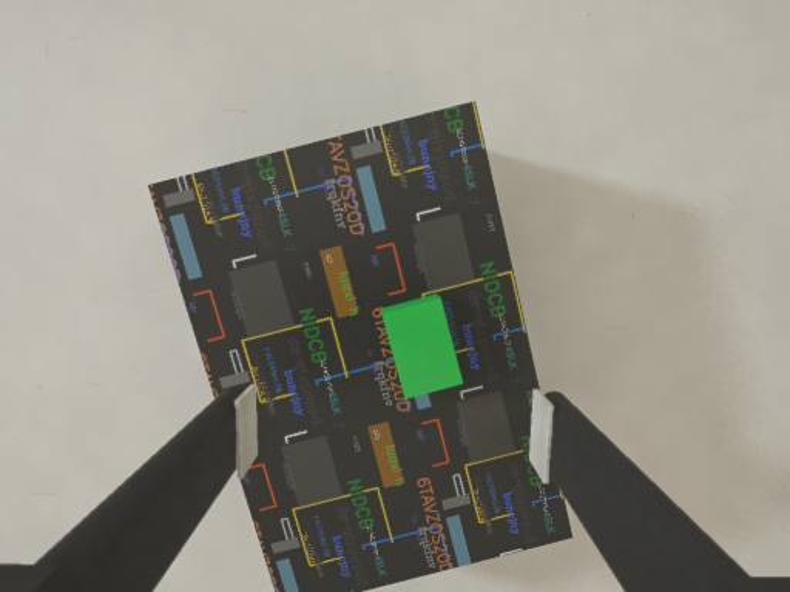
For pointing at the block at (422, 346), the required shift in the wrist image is up.
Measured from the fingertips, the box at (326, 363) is 0.048 m away.
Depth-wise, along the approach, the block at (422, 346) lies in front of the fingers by 0.028 m.
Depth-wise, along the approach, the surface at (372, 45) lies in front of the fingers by 0.108 m.
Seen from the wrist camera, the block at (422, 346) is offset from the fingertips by 0.010 m to the right.
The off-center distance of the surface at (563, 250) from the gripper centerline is 0.088 m to the right.
